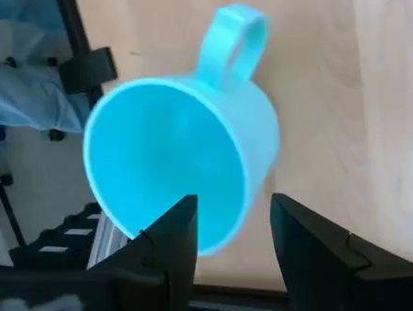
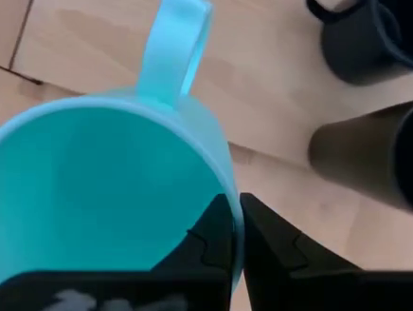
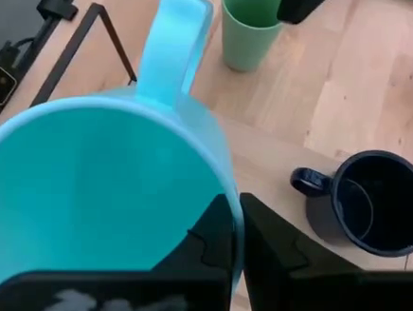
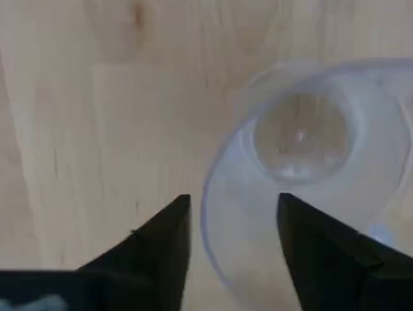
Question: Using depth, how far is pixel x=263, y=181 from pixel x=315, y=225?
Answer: approx. 8.1 centimetres

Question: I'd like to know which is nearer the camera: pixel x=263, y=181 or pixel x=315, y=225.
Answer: pixel x=315, y=225

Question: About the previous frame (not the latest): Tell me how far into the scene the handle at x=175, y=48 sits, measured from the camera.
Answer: approx. 8.6 centimetres

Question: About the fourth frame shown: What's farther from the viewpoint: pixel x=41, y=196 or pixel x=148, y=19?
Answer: pixel x=41, y=196

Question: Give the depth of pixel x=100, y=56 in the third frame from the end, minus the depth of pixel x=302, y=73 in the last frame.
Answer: 14.3 centimetres

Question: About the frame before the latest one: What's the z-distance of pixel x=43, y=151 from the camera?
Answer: approx. 11.0 centimetres

